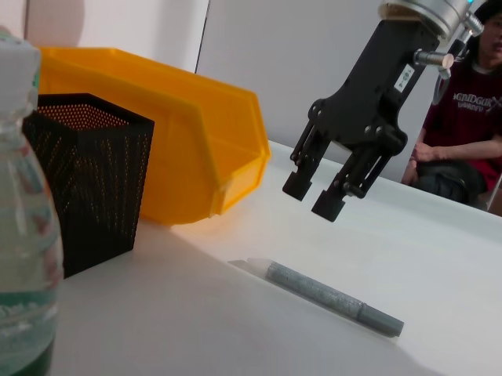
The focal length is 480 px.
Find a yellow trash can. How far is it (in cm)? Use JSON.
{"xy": [209, 154], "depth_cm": 39.0}
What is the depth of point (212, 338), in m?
0.311
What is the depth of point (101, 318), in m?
0.303
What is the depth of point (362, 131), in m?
0.348
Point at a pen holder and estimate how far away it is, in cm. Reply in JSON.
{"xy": [89, 142], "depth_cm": 30.2}
